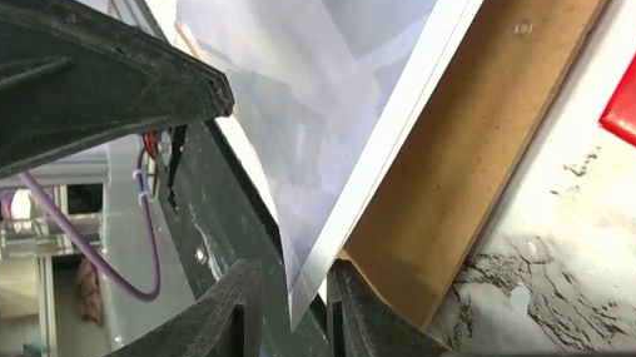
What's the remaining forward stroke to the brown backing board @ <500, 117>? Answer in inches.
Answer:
0.3 inches
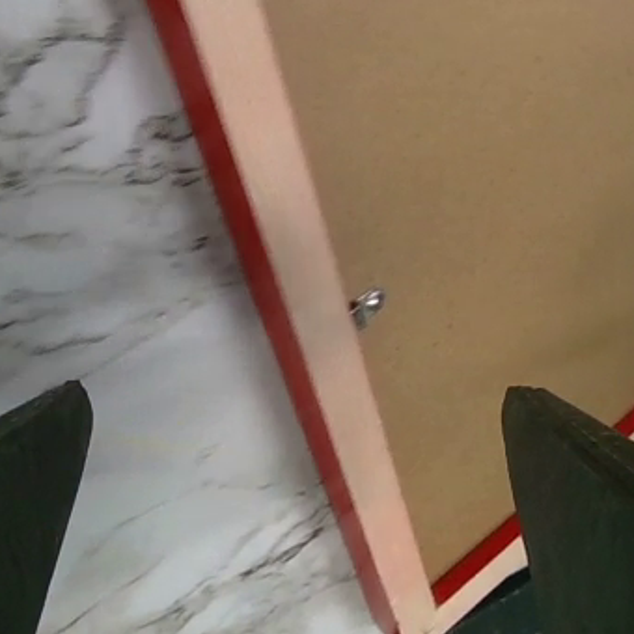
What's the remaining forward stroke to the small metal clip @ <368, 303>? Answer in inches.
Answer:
2.0 inches
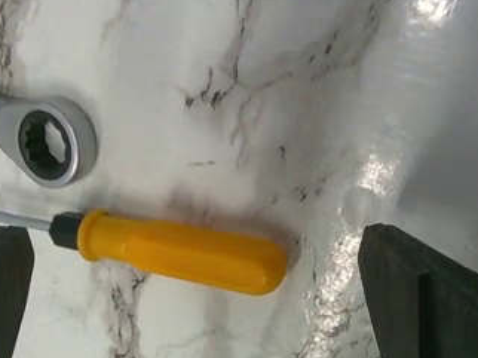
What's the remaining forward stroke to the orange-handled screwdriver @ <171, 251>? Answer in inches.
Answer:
0.7 inches
